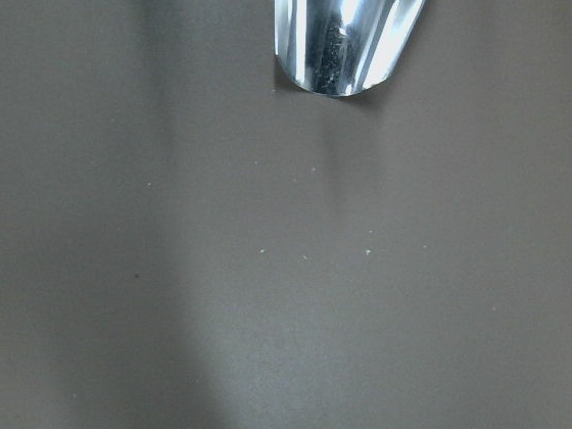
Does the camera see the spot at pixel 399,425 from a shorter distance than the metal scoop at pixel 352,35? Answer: No.
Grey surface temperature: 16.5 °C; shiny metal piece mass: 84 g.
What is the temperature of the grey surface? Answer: The grey surface is at 16.5 °C.
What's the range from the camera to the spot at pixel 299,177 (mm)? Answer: 297mm.
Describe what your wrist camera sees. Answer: A plain, dull grey surface with a few tiny pale and dark specks fills nearly the whole view. At the top edge, a shiny, curved metal piece with a rounded end pokes into the frame. Soft, faint shadows fall across the surface, and nothing else is in sight.
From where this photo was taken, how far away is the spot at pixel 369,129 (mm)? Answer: 298mm.
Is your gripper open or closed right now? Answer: I can't tell from this view, as no pair of jaws can be clearly made out.
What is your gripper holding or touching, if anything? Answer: Nothing that can be clearly seen
